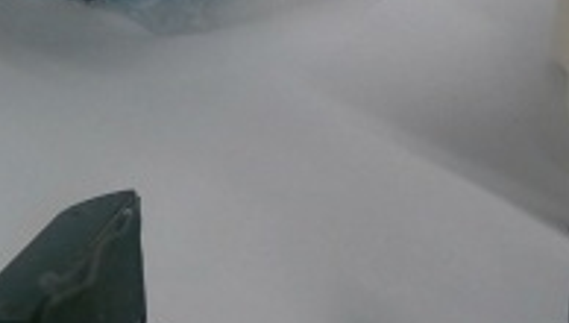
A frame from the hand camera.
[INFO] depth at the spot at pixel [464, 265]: 0.151 m.
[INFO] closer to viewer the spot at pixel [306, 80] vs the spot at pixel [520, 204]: The spot at pixel [520, 204].
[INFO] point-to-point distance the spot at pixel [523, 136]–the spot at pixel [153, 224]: 0.104 m.
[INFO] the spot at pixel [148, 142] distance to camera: 0.188 m.
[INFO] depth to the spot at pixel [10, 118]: 0.200 m.
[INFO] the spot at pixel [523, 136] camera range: 0.176 m.
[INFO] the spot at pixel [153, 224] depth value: 0.168 m.
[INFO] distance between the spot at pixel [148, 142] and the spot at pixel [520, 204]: 0.105 m.
